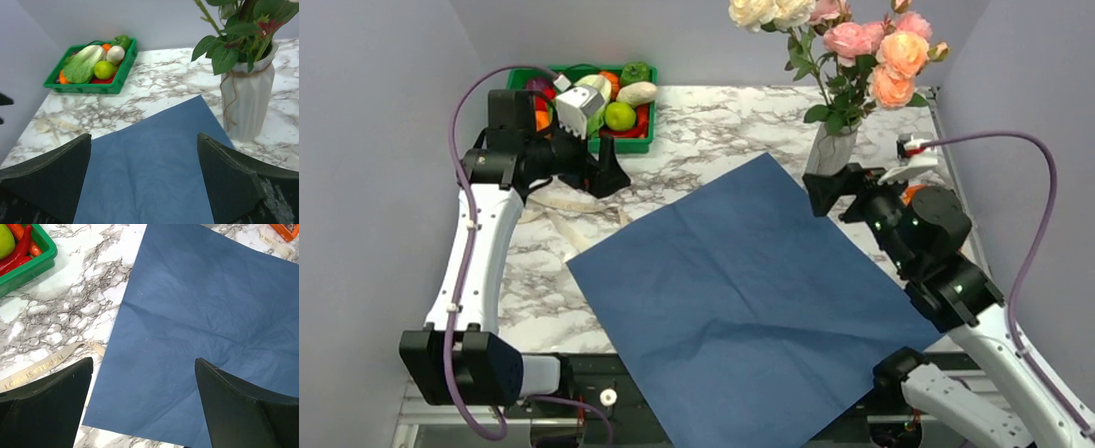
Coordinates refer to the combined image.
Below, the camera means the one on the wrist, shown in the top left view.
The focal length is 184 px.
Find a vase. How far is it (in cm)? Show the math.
Position in the image: (247, 102)
Edge pixels: (220, 86), (270, 93)
Size in pixels = √((270 - 220)² + (93 - 86)²) = 50 px
Physical size ≈ 8.2 cm
Distance from the camera = focal length × physical size / size in pixels = 184 × 8.2 / 50 = 30.2 cm
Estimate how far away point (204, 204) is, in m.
0.380
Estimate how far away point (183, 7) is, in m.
0.559
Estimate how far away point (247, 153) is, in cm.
40.8
